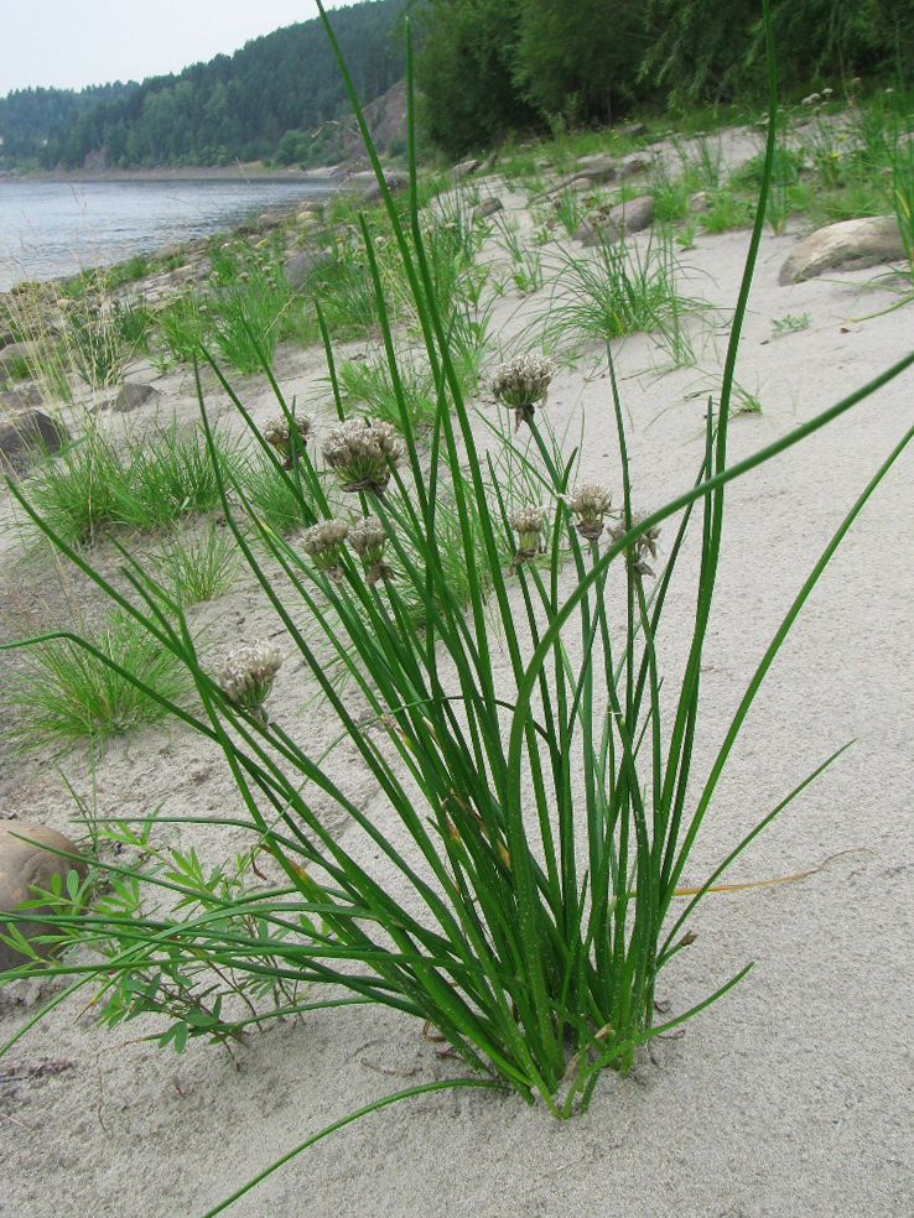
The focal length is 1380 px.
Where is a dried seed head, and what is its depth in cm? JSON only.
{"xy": [363, 454], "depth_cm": 64.8}
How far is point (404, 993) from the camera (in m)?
0.711
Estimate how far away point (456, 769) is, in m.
0.686
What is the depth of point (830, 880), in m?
0.786
